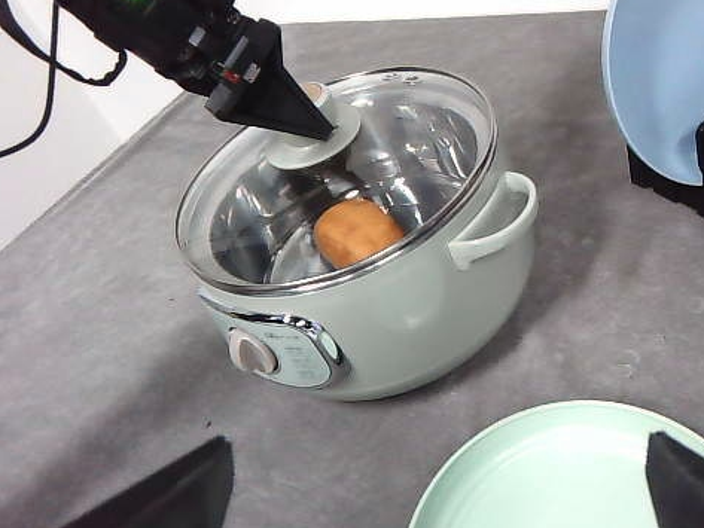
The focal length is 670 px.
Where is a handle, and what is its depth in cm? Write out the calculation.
Location: (465, 249)
Edge pixels: (462, 269), (531, 181)
Size in the image = sqrt((531 - 462)^2 + (269 - 181)^2) = 112 px
Actual size: about 7.1 cm
Distance = focal length * actual size / size in the image = 670 * 7.1 / 112 = 42.5 cm
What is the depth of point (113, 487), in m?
0.520
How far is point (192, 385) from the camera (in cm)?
57.0
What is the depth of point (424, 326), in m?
0.432
